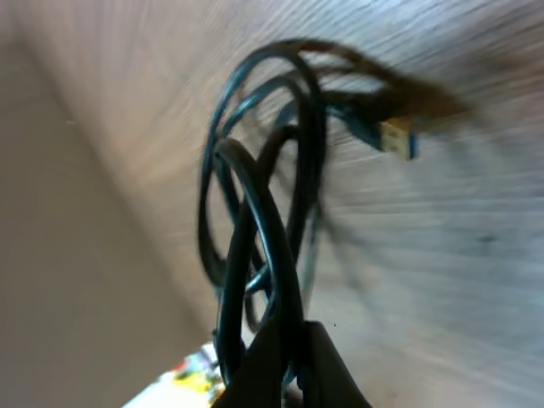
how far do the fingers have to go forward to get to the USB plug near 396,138 2.3 inches
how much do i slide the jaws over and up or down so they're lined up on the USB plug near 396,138 1.4 inches to the right / 1.5 inches up
